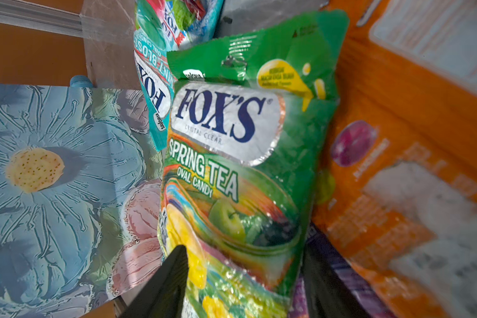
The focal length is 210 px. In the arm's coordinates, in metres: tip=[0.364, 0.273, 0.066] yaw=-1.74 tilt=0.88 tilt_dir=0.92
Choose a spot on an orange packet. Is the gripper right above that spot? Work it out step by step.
Orange packet: at (420, 117)
Going straight down, the gripper lands at: (241, 255)
Offset right in the picture ≈ 0.057 m
Offset up in the picture ≈ 0.058 m
Picture right, in the arm's axes = (cos(yaw), sin(yaw)) = (cos(-1.74), sin(-1.74)) = (-0.168, -0.986)
Picture up, in the arm's axes = (-sin(yaw), cos(yaw)) = (0.986, -0.168)
Move = offset right * picture right + offset up * picture up = 0.057 * (-0.168, -0.986) + 0.058 * (0.986, -0.168) = (0.048, -0.066) m
Target = tip + move = (0.364, 0.273) + (0.048, -0.066) = (0.412, 0.207) m
Distance to move = sqrt(0.048^2 + (-0.066)^2) = 0.082 m
Lined up (within 0.02 m)? 0.082 >= 0.02, so no
